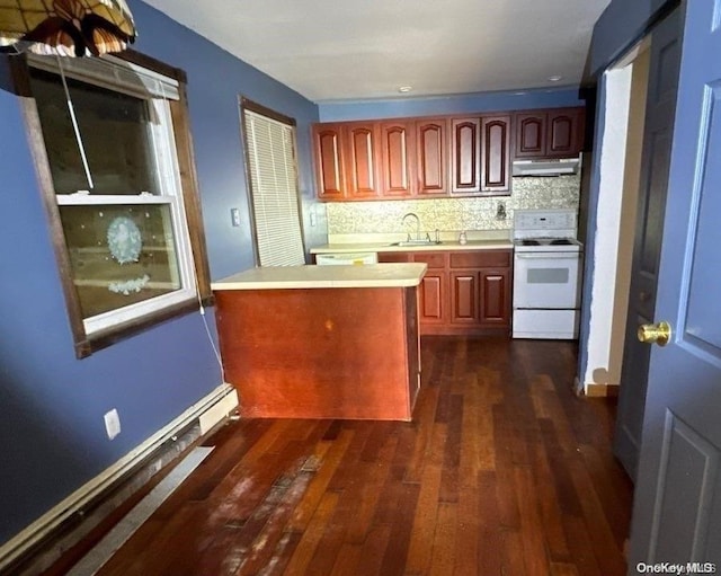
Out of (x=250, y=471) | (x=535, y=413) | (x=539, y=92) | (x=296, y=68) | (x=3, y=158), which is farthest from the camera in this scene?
(x=539, y=92)

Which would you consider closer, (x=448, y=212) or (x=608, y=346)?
(x=608, y=346)

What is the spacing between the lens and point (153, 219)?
2.35 metres

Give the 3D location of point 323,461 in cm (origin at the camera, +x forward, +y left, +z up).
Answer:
(227, 19, -90)

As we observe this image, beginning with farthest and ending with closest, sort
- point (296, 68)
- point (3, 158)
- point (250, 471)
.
point (296, 68) → point (250, 471) → point (3, 158)

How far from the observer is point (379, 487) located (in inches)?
80.2

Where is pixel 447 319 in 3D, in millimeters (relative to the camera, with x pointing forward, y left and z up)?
(4238, -842, -304)

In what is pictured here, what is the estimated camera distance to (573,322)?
391 cm

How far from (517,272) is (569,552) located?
2.65 meters

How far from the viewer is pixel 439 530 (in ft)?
5.74

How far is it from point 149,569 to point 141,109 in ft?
6.86

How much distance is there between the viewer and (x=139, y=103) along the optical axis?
7.39ft

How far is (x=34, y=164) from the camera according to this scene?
1603 mm

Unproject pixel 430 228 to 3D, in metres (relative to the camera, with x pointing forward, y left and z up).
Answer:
(4.64, -0.74, 0.63)

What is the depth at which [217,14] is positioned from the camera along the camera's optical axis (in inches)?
88.0

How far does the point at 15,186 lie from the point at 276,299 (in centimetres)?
135

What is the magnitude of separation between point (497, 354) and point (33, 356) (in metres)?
3.18

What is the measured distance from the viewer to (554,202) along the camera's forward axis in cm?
433

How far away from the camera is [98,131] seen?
6.63 feet

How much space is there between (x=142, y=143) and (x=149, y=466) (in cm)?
163

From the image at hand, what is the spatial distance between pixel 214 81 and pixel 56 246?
1484 millimetres

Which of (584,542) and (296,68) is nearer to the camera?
(584,542)
